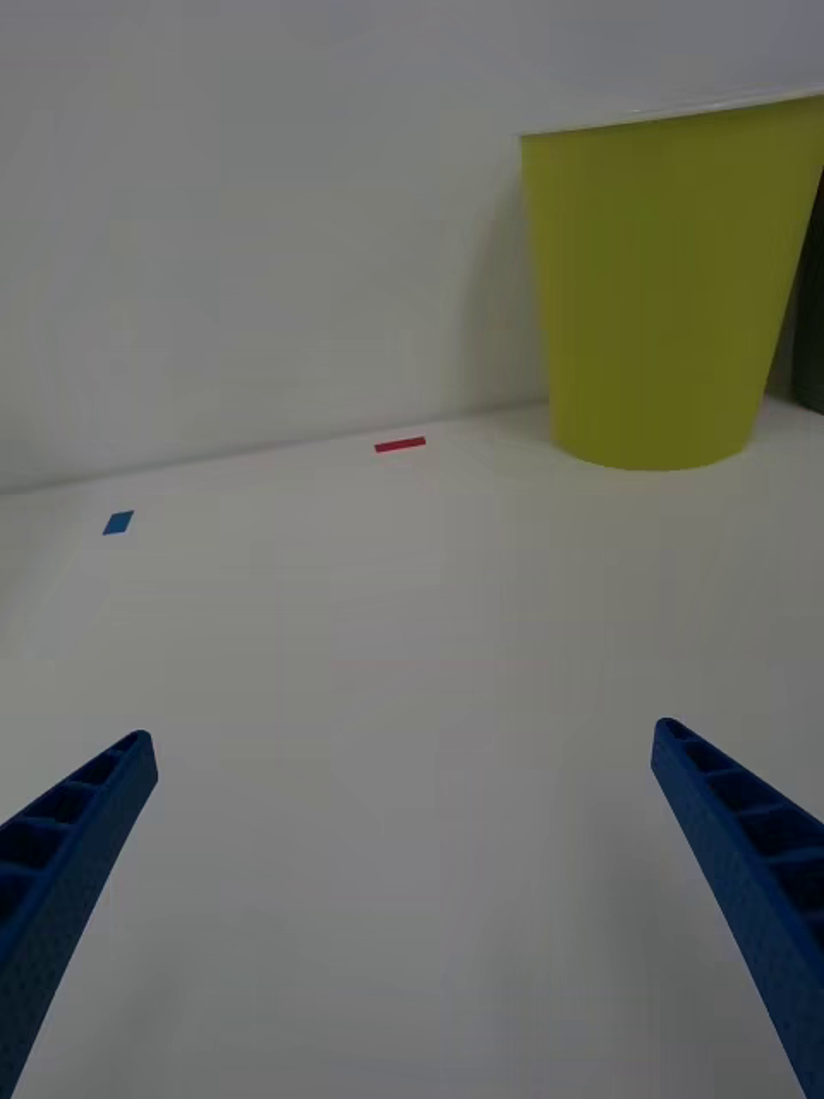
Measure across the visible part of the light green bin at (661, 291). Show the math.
Real size ~ 23.0 cm
Edges: (670, 119), (710, 463)
Apparent size = sqrt((710 - 670)**2 + (463 - 119)**2) = 346 px
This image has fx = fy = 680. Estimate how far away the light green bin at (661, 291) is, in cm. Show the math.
Distance from the camera = focal length * real size / apparent size = 680 * 23.0 / 346 = 45.2 cm
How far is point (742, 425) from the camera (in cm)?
49.8
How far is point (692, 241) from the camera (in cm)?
40.3
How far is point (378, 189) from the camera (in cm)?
53.3
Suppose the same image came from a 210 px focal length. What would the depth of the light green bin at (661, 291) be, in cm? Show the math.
Distance from the camera = focal length * real size / apparent size = 210 * 23.0 / 346 = 14.0 cm
